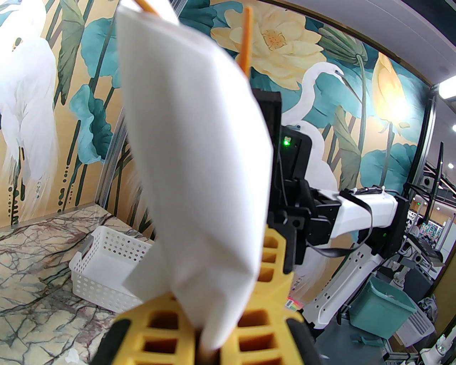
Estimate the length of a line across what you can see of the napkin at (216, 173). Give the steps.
True size ~ 3.0 cm
Edges: (139, 176), (270, 172)
Size in pixels = sqrt((270 - 139)**2 + (176 - 172)**2) = 131 px
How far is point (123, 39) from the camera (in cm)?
4.6
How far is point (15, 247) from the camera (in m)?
0.41
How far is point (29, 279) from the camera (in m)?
0.35
